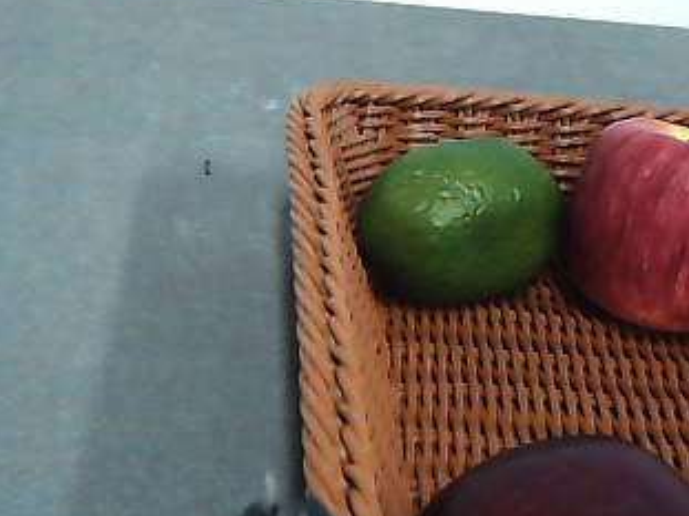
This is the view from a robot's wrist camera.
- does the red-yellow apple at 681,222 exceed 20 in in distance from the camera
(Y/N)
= N
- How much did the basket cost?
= The photo doesn't show what the basket cost, so I can't tell.
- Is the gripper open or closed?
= I can't tell, because too little of the gripper is in view.
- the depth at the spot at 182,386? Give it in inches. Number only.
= 12.9
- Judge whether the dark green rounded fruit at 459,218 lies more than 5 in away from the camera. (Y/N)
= Y
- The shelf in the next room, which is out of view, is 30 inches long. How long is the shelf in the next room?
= The shelf in the next room is 30 inches long.
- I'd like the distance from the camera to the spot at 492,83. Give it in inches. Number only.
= 24.2
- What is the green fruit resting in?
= The green fruit is resting in a brown woven basket.
